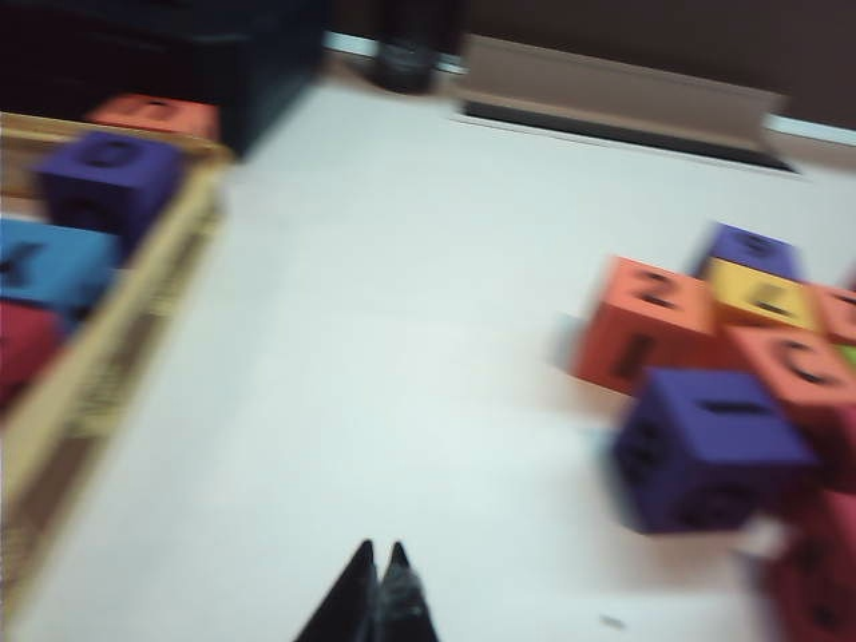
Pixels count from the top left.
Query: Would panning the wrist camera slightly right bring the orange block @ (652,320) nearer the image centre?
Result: yes
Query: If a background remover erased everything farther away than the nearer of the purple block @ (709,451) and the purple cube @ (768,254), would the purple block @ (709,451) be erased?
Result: no
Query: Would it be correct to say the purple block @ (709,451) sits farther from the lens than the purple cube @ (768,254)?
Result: no
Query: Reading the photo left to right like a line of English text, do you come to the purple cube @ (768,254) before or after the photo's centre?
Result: after
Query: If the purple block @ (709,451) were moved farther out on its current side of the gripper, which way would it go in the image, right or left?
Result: right
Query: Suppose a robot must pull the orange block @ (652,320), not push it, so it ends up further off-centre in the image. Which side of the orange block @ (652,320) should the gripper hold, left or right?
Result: right
